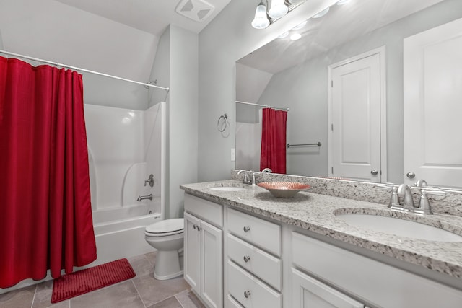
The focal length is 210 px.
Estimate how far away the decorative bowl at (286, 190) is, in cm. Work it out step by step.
Opposite edges: (257, 185), (310, 186)
True span ≈ 32.0 cm
Span in the image = sqrt((310 - 257)^2 + (186 - 185)^2) = 53 px
Depth = focal length * true span / span in the image = 210 * 32.0 / 53 = 126.8 cm
